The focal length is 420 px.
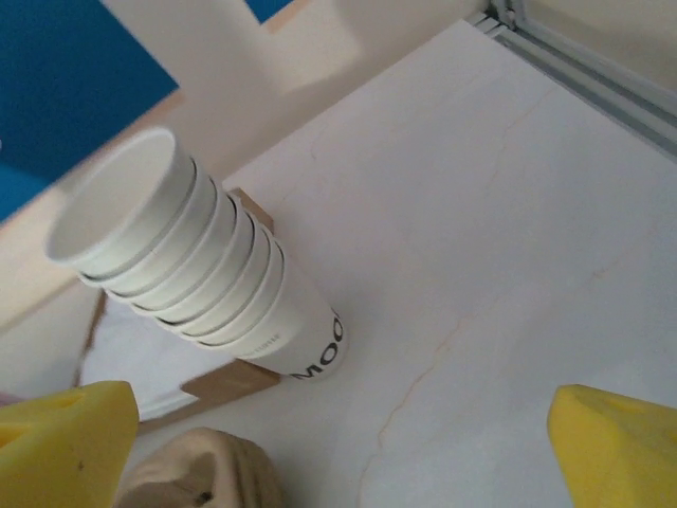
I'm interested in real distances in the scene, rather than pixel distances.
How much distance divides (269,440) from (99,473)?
0.886 feet

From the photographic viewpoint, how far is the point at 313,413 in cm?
32.4

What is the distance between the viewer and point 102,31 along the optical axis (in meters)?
0.452

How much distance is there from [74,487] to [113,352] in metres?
0.386

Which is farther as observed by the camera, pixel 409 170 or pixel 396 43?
pixel 396 43

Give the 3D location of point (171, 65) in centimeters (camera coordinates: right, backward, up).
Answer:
(-19.6, -49.2, 22.6)

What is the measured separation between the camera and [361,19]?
51.1 cm

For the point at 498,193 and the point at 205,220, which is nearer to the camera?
the point at 205,220

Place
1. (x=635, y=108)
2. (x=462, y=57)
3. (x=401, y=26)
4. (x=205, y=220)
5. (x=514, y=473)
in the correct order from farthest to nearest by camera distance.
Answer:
(x=401, y=26) > (x=462, y=57) > (x=635, y=108) > (x=514, y=473) > (x=205, y=220)

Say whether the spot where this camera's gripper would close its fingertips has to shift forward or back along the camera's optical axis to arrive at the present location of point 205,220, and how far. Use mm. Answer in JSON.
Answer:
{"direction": "forward", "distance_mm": 115}

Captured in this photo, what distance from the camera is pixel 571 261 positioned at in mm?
285

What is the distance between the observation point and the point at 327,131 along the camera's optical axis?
1.722 feet

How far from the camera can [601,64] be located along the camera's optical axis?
0.382 metres

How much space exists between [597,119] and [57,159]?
0.609 m

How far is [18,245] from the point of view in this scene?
1.989 feet

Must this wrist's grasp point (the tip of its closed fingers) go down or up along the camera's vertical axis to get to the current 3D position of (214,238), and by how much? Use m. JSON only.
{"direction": "up", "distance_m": 0.041}

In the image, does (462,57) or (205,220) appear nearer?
(205,220)

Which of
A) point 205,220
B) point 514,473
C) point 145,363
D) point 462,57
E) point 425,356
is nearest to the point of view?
point 205,220

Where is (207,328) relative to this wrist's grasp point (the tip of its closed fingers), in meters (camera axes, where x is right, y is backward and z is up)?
(-0.075, -0.144, -0.009)

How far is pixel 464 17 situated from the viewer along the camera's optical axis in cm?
53.7

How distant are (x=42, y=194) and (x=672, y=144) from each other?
2.288 feet

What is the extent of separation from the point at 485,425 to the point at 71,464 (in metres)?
0.243

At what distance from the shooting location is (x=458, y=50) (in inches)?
18.87

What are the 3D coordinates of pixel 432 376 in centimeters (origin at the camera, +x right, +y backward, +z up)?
(6.7, -29.2, -8.6)

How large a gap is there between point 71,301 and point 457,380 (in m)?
0.599

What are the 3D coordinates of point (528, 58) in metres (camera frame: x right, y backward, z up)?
(0.202, -0.435, 0.206)

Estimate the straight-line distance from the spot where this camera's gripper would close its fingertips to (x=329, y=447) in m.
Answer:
0.234
